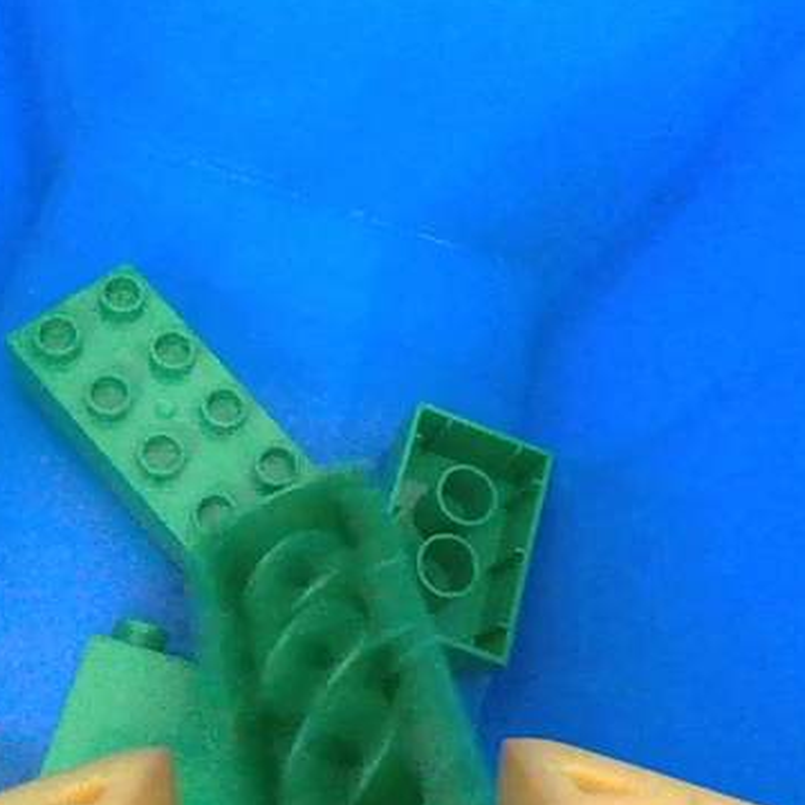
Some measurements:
Within 0.04 m, is the end effector aimed at the blue tray at (x=393, y=72)? (yes/no) no
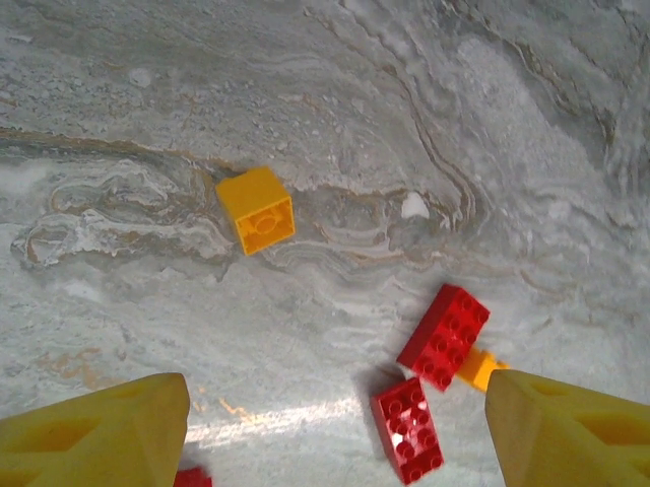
Within 0.02 m, is the end effector aimed at the orange-yellow brick? (yes/no) no
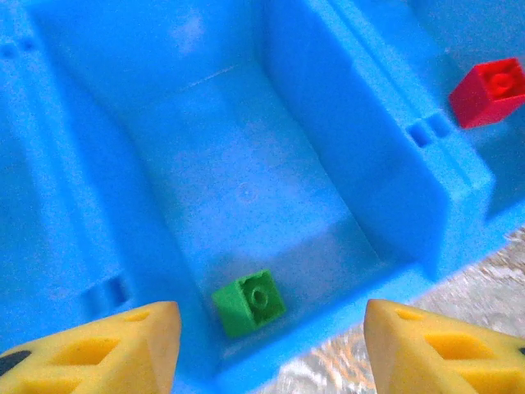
Within 0.046 m, is the end effector aimed at the small green brick at (x=248, y=303)? (yes/no) no
